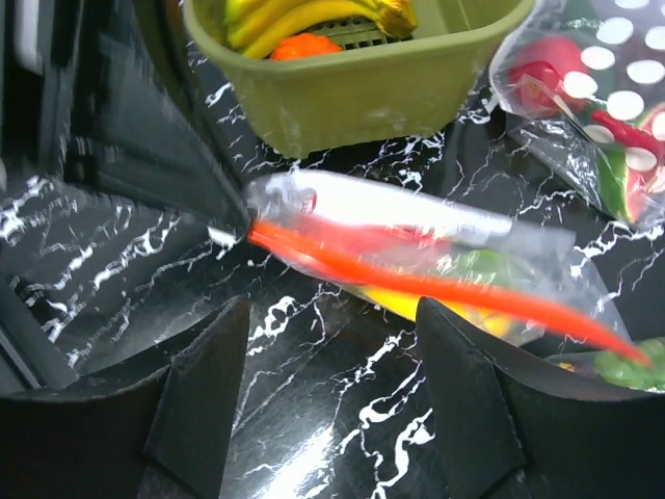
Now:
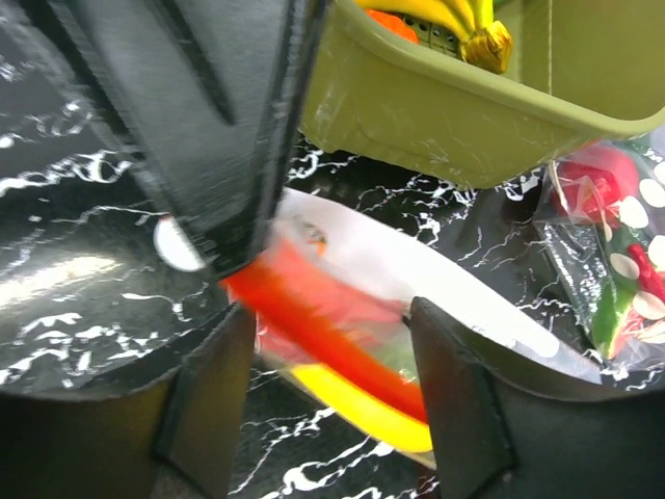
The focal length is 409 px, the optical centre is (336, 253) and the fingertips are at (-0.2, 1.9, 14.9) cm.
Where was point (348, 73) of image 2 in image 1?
[283, 101]
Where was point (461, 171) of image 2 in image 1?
[421, 121]
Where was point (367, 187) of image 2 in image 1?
[346, 171]
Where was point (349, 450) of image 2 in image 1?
[406, 380]
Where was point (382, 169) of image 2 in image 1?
[356, 151]
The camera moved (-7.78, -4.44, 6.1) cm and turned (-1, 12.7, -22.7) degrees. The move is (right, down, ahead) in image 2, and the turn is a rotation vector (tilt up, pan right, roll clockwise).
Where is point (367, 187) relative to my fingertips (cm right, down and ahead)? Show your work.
In image 1: (346, 171)
Lens distortion: small
With the camera's turn undone = (346, 171) rotated by (1, -12.7, 22.7) degrees = (290, 155)
Parallax in x = 290 − 367 = -77 px
Pixels from centre = 290 − 336 = -46 px
Depth = (focal length × move right − pixels from centre × move ahead) / parallax = (409 × (-7.78) − (-46) × 6.1) / (-77) = (-3182.02 − (-280.6)) / (-77) = -2901.42 / (-77) = 37.7 cm
Right of the camera = (x − centre x) × depth / focal length = (367 − 336) × 37.7 / 409 = 2.9 cm
Down from the camera = (y − centre y) × depth / focal length = (187 − 253) × 37.7 / 409 = -6.1 cm
Offset = (right, down, depth) − fingertips = (2.9, -6.1, 37.7) − (-0.2, 1.9, 14.9) = (3.1, -8.0, 22.8) cm
If I closed now, would that point be between the fingertips? no
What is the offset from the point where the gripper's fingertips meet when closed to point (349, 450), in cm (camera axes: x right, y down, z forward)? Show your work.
In image 1: (406, 380)
Lens distortion: small
With the camera's turn undone = (406, 380) rotated by (1, -12.7, 22.7) degrees = (264, 372)
Parallax in x = 264 − 349 = -85 px
Pixels from centre = 264 − 336 = -72 px
Depth = (focal length × move right − pixels from centre × move ahead) / parallax = (409 × (-7.78) − (-72) × 6.1) / (-85) = (-3182.02 − (-439.2)) / (-85) = -2742.82 / (-85) = 32.3 cm
Right of the camera = (x − centre x) × depth / focal length = (349 − 336) × 32.3 / 409 = 1.0 cm
Down from the camera = (y − centre y) × depth / focal length = (450 − 253) × 32.3 / 409 = 15.6 cm
Offset = (right, down, depth) − fingertips = (1.0, 15.6, 32.3) − (-0.2, 1.9, 14.9) = (1.2, 13.7, 17.4) cm
If I closed now, would that point be between the fingertips? no
